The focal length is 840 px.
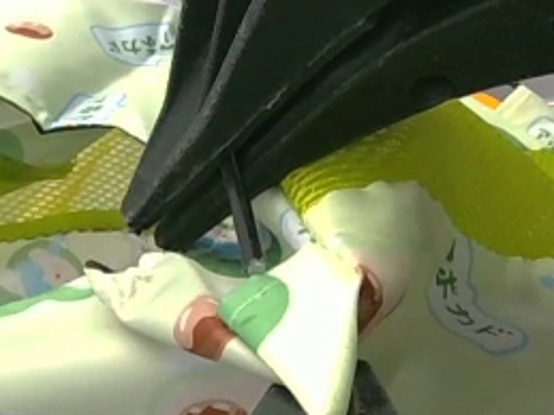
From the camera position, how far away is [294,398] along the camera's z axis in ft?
0.38

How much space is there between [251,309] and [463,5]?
5.7cm

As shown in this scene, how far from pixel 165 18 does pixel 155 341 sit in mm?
219

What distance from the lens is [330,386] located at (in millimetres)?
111

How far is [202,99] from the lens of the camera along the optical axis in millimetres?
172

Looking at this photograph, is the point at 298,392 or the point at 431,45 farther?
the point at 431,45

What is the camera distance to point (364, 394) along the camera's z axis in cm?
11.8

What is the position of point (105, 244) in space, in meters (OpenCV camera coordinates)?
(-0.063, 0.014, 0.319)

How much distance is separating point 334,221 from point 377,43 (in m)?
0.03

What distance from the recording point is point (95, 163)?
321 mm

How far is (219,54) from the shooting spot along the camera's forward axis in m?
0.17

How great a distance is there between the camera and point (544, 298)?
0.21m

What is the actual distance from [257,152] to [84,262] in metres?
0.17

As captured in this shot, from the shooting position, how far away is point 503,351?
0.624 feet

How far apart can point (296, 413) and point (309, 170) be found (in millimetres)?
65

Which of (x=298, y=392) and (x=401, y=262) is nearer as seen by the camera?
(x=298, y=392)

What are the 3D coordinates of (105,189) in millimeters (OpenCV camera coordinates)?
(-63, -6, 320)

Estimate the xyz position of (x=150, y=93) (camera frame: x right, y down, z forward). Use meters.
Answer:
(-0.046, -0.042, 0.322)

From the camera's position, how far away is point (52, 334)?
0.568 feet

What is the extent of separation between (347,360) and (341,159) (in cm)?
5.9
